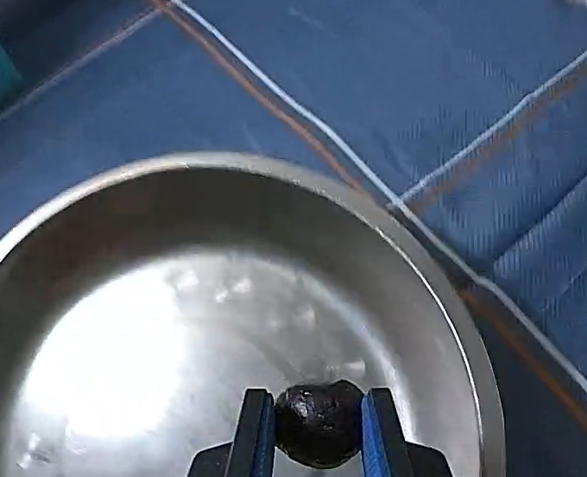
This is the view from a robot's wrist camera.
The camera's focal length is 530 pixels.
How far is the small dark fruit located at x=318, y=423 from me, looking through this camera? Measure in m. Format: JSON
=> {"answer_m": 0.120}
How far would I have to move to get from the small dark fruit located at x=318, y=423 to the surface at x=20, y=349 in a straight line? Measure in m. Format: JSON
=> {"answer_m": 0.163}
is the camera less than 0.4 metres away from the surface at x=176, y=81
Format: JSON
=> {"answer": true}
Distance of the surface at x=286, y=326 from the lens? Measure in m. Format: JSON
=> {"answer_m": 0.207}
